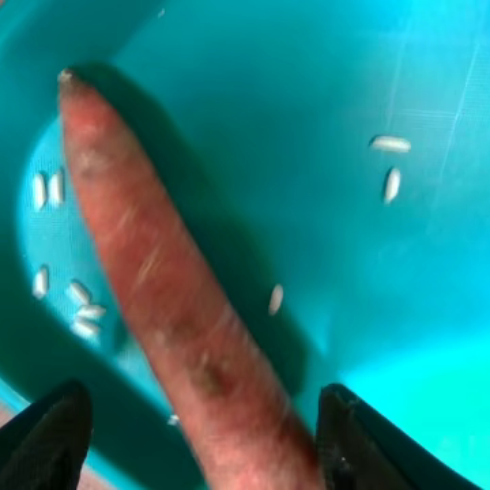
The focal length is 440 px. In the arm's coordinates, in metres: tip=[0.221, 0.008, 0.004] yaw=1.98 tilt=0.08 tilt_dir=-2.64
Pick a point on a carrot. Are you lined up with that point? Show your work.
Carrot: at (251, 441)
Going straight down, the gripper lands at: (200, 403)
Error right in the picture ≈ 0.009 m
Error up in the picture ≈ 0.001 m
Picture right, in the arm's axes = (cos(yaw), sin(yaw)) = (cos(1.98), sin(1.98)) = (-0.398, 0.917)
Picture up, in the arm's axes = (-sin(yaw), cos(yaw)) = (-0.917, -0.398)
Move = error right × picture right + error up × picture up = 0.009 × (-0.398, 0.917) + 0.001 × (-0.917, -0.398) = (-0.004, 0.008) m
Target = tip + move = (0.221, 0.008) + (-0.004, 0.008) = (0.217, 0.016) m
Length of the move = √((-0.004)² + 0.008²) = 0.009 m
Lined up (within 0.02 m)? 0.009 < 0.02, so yes
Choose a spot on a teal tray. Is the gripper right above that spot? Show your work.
Teal tray: at (463, 305)
Going straight down, the gripper lands at: (200, 403)
Error right in the picture ≈ 0.060 m
Error up in the picture ≈ 0.016 m
Picture right, in the arm's axes = (cos(yaw), sin(yaw)) = (cos(1.98), sin(1.98)) = (-0.398, 0.917)
Picture up, in the arm's axes = (-sin(yaw), cos(yaw)) = (-0.917, -0.398)
Move = error right × picture right + error up × picture up = 0.060 × (-0.398, 0.917) + 0.016 × (-0.917, -0.398) = (-0.039, 0.049) m
Target = tip + move = (0.221, 0.008) + (-0.039, 0.049) = (0.182, 0.057) m
Length of the move = √((-0.039)² + 0.049²) = 0.063 m
Lined up (within 0.02 m)? 0.063 ≥ 0.02, so no
